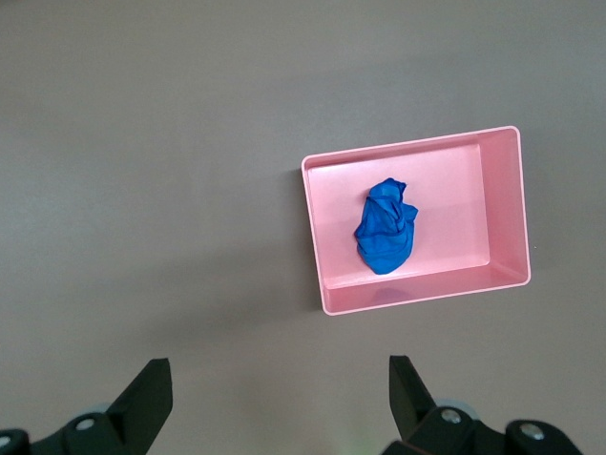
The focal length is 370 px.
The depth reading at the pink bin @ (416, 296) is 580 mm.
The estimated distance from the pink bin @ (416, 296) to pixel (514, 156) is 257 mm.
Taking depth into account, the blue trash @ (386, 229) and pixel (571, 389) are 479 mm apart.
